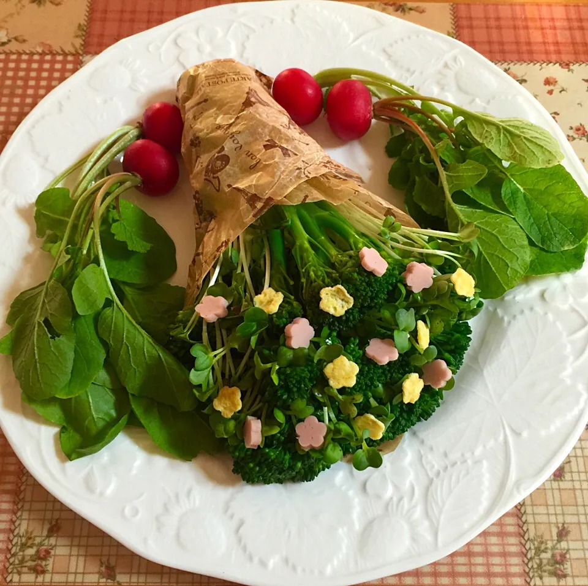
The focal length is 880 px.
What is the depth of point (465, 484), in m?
0.434
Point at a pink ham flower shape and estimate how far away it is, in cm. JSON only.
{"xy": [310, 433], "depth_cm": 41.3}
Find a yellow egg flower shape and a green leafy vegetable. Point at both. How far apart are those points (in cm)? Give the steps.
Yellow egg flower shape: at (341, 372), depth ~ 40.9 cm
Green leafy vegetable: at (41, 345), depth ~ 43.6 cm
Offset in the image plane ~ 14.7 cm
Depth offset = 43.6 - 40.9 = 2.7 cm
Total distance = sqrt(offset in the image plane**2 + depth offset**2) = sqrt(14.7**2 + 2.7**2) = 14.9 cm
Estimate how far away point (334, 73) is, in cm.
52.0
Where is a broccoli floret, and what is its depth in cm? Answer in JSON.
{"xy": [276, 460], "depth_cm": 41.9}
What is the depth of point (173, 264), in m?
0.481
